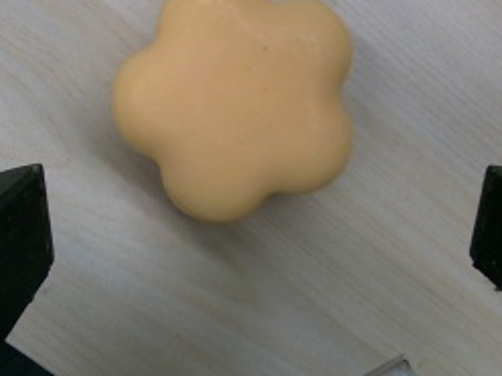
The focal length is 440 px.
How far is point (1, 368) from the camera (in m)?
0.147
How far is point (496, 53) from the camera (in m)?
0.145
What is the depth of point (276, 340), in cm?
15.1
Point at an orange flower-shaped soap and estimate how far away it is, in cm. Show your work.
Position in the image: (227, 94)
Edge pixels: (114, 98), (339, 98)
Apparent size = 339 − 114 = 225 px
Actual size ≈ 5.6 cm
Distance = focal length × actual size ÷ apparent size = 440 × 5.6 ÷ 225 = 11.0 cm
